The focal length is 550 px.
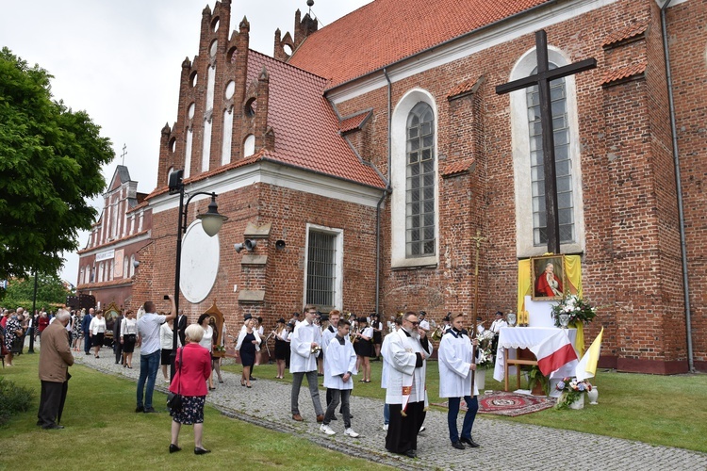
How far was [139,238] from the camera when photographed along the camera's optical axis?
35094 mm

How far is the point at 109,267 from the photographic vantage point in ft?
128

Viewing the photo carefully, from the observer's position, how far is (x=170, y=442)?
704 cm

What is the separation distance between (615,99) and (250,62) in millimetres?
12096

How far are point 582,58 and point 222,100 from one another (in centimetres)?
1154

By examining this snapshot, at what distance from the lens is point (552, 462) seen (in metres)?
6.12

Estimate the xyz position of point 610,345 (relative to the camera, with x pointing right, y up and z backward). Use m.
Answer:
(6.29, -2.69, -13.38)

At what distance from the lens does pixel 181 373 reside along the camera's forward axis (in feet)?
21.6

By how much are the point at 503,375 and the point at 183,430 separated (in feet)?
21.0

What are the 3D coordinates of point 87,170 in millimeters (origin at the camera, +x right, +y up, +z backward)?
(-4465, 1099, -9164)

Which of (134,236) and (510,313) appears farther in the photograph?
(134,236)

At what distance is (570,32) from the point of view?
50.7 feet

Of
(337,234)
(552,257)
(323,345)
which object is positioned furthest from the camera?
(337,234)

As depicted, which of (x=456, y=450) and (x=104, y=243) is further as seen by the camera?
(x=104, y=243)

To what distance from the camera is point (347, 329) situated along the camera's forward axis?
834cm

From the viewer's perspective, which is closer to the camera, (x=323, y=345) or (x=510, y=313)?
(x=323, y=345)

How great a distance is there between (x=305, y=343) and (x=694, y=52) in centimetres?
1242

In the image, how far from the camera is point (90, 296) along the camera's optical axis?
36.6 meters

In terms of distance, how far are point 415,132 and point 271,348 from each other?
8.88 meters

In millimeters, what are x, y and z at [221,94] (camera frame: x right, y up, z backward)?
(-4620, 4915, -19062)

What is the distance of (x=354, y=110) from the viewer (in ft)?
69.2

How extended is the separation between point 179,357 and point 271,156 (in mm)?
10505

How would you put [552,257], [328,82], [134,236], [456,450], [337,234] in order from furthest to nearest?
[134,236], [328,82], [337,234], [552,257], [456,450]
